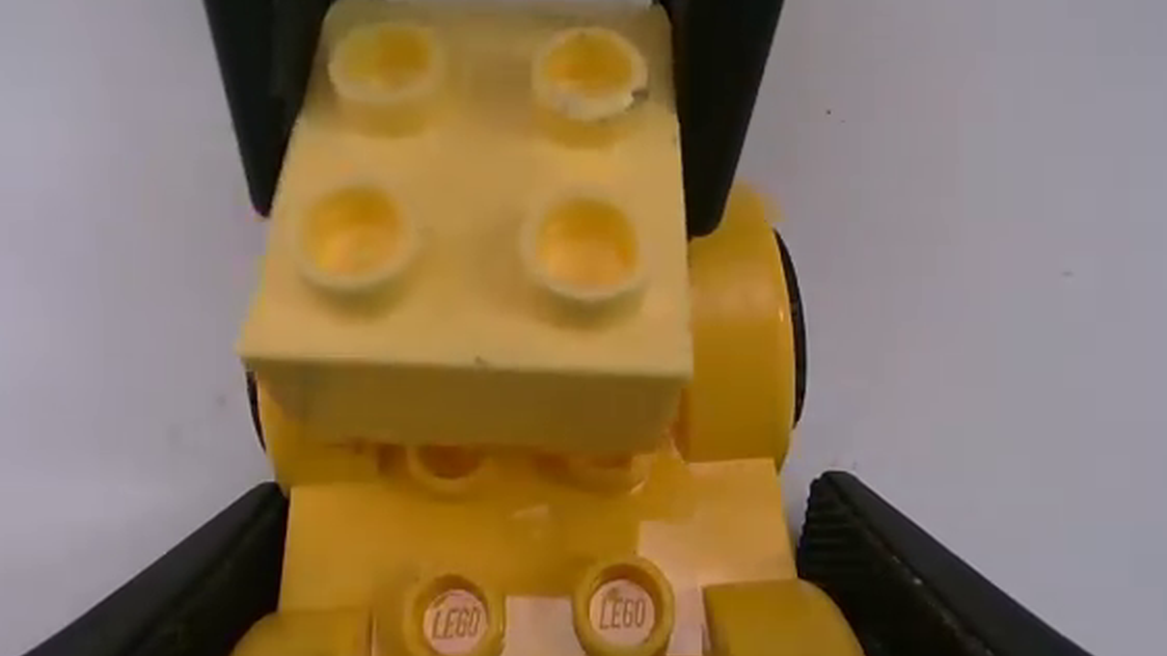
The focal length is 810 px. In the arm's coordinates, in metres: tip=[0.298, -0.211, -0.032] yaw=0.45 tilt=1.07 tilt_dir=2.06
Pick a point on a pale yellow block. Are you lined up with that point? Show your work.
Pale yellow block: pixel (470, 243)
Spot straight below the gripper: (553, 524)
Offset right in the picture ≈ -0.002 m
Offset up in the picture ≈ 0.009 m
Picture right, in the arm's axes = (cos(yaw), sin(yaw)) = (cos(0.45), sin(0.45)) = (0.900, 0.435)
Picture up, in the arm's axes = (-sin(yaw), cos(yaw)) = (-0.435, 0.900)
Move = offset right · picture right + offset up · picture up = -0.002 · (0.900, 0.435) + 0.009 · (-0.435, 0.900) = (-0.006, 0.007) m
Goal = tip + move = (0.298, -0.211) + (-0.006, 0.007) = (0.292, -0.204) m
Distance to move = √((-0.006)² + 0.007²) = 0.009 m
Lined up (within 0.02 m)? 0.009 < 0.02, so yes
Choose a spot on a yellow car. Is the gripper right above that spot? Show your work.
Yellow car: pixel (740, 345)
Spot straight below the gripper: (553, 524)
Offset right in the picture ≈ 0.021 m
Offset up in the picture ≈ 0.011 m
Picture right, in the arm's axes = (cos(yaw), sin(yaw)) = (cos(0.45), sin(0.45)) = (0.900, 0.435)
Picture up, in the arm's axes = (-sin(yaw), cos(yaw)) = (-0.435, 0.900)
Move = offset right · picture right + offset up · picture up = 0.021 · (0.900, 0.435) + 0.011 · (-0.435, 0.900) = (0.014, 0.019) m
Goal = tip + move = (0.298, -0.211) + (0.014, 0.019) = (0.312, -0.192) m
Distance to move = √(0.014² + 0.019²) = 0.024 m
Lined up (within 0.02 m)? 0.024 ≥ 0.02, so no
